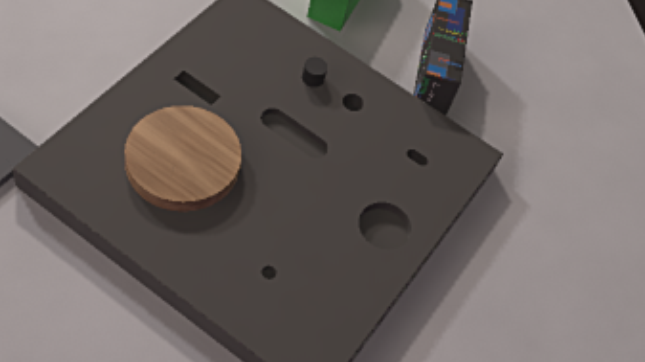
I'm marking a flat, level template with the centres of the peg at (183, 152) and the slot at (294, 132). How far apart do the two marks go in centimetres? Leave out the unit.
5.6

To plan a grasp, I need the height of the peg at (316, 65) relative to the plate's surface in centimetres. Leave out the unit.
1.0

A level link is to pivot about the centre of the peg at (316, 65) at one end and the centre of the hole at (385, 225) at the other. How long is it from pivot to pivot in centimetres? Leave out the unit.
8.9

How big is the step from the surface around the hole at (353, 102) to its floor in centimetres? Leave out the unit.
0.9

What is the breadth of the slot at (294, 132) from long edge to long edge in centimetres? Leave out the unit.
1.2

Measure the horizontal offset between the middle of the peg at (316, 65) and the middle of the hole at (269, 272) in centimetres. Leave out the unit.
11.1

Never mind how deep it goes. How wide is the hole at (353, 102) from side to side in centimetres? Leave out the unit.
1.1

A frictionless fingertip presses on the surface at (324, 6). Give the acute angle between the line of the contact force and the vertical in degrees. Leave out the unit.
90

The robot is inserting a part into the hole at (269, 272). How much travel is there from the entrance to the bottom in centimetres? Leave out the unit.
0.4

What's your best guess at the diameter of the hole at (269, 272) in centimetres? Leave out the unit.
0.7

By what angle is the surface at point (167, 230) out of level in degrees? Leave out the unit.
0

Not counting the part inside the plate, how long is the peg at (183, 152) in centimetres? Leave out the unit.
0.9

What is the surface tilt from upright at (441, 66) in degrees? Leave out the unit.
89

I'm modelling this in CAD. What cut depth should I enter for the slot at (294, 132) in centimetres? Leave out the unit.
0.5

